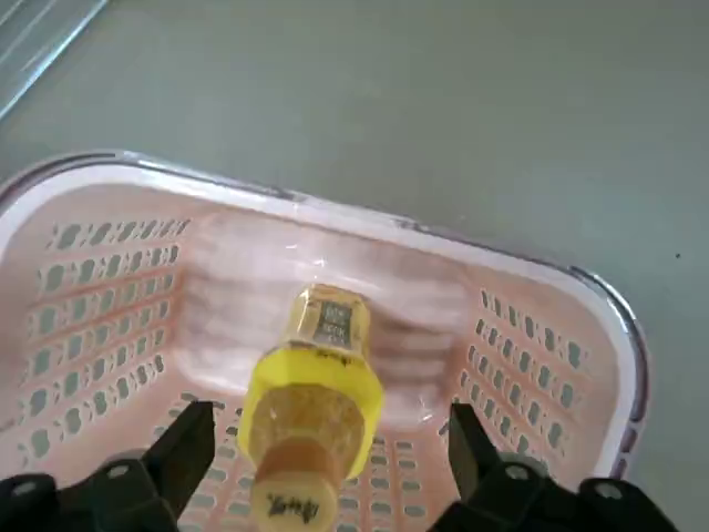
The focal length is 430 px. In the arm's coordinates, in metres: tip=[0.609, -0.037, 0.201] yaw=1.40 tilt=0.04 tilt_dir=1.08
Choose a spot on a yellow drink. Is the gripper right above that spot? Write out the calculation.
Yellow drink: pixel (310, 405)
Spot straight below the gripper: (335, 387)
Error right in the picture: about -0.010 m
Error up in the picture: about -0.004 m
Picture right, in the arm's axes = (cos(yaw), sin(yaw)) = (cos(1.40), sin(1.40)) = (0.170, 0.985)
Picture up, in the arm's axes = (-sin(yaw), cos(yaw)) = (-0.985, 0.170)
Move = error right * picture right + error up * picture up = -0.010 * (0.170, 0.985) + (-0.004) * (-0.985, 0.170) = (0.002, -0.011) m
Goal = tip + move = (0.609, -0.037) + (0.002, -0.011) = (0.611, -0.048) m
Distance to move = sqrt(0.002^2 + (-0.011)^2) = 0.011 m
Lined up (within 0.02 m)? 0.011 < 0.02, so yes
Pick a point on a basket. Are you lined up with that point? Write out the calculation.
Basket: pixel (554, 321)
Spot straight below the gripper: (335, 387)
Error right in the picture: about 0.112 m
Error up in the picture: about 0.015 m
Picture right, in the arm's axes = (cos(yaw), sin(yaw)) = (cos(1.40), sin(1.40)) = (0.170, 0.985)
Picture up, in the arm's axes = (-sin(yaw), cos(yaw)) = (-0.985, 0.170)
Move = error right * picture right + error up * picture up = 0.112 * (0.170, 0.985) + 0.015 * (-0.985, 0.170) = (0.004, 0.113) m
Goal = tip + move = (0.609, -0.037) + (0.004, 0.113) = (0.613, 0.076) m
Distance to move = sqrt(0.004^2 + 0.113^2) = 0.113 m
Lined up (within 0.02 m)? 0.113 >= 0.02, so no
